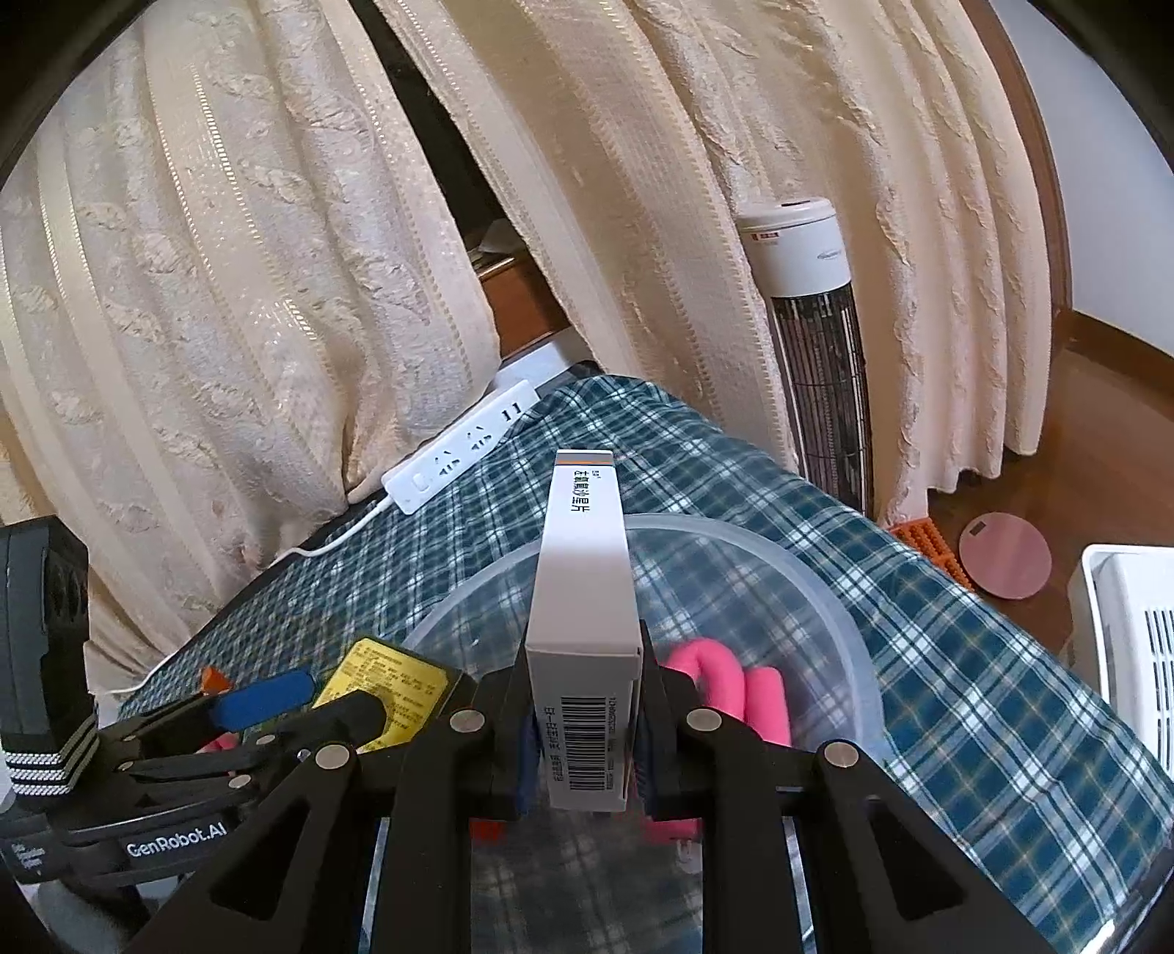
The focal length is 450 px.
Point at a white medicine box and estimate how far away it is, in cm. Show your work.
Location: (584, 632)
Edge pixels: (526, 629), (641, 632)
Size in pixels = √((641 - 526)² + (632 - 629)²) = 115 px
Real size ≈ 2.1 cm
Distance = focal length · real size / size in pixels = 450 · 2.1 / 115 = 8.2 cm
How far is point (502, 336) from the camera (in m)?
0.514
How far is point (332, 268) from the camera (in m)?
0.394
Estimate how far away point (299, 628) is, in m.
0.373
